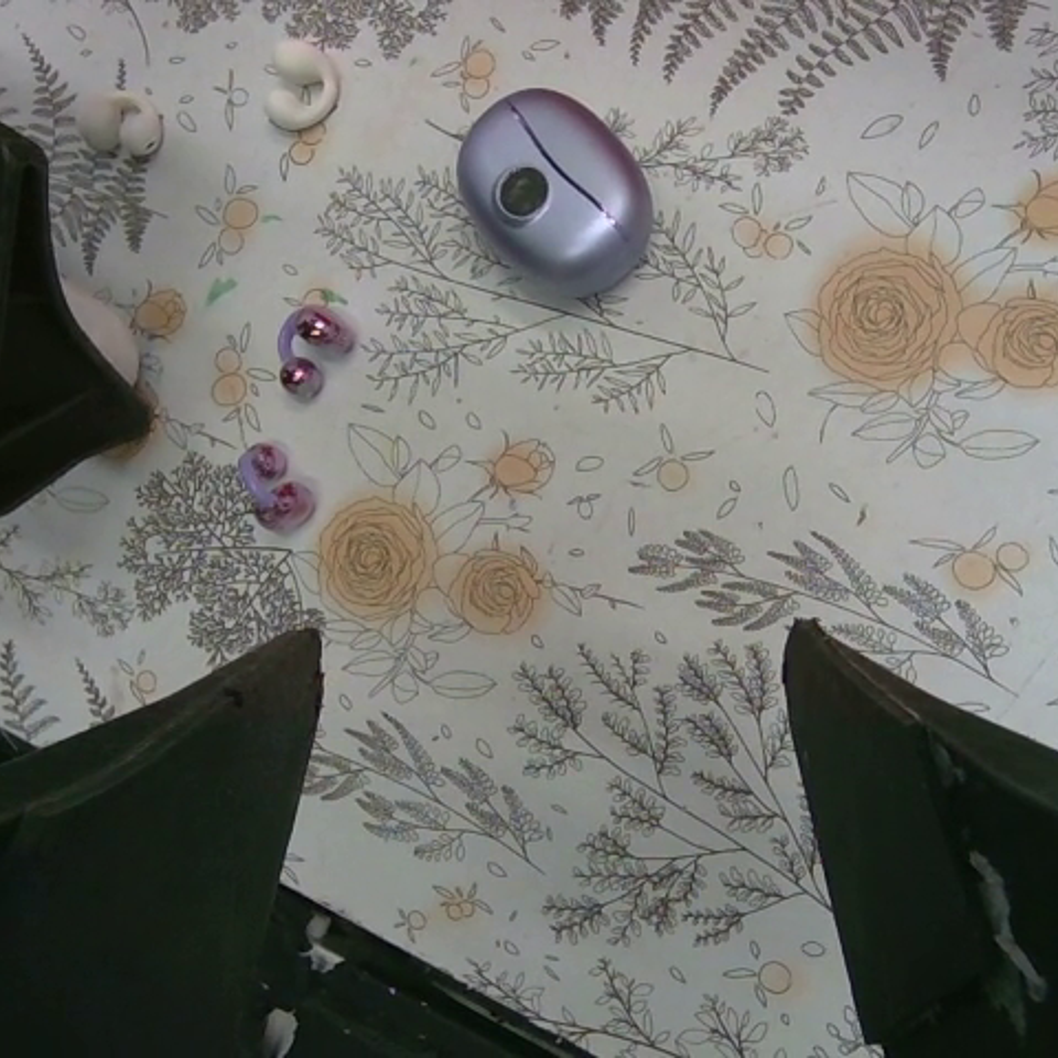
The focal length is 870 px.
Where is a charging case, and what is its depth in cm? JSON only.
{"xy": [556, 186], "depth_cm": 24.4}
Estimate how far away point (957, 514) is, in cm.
24.5
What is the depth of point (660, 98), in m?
0.269
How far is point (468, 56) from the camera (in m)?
0.282
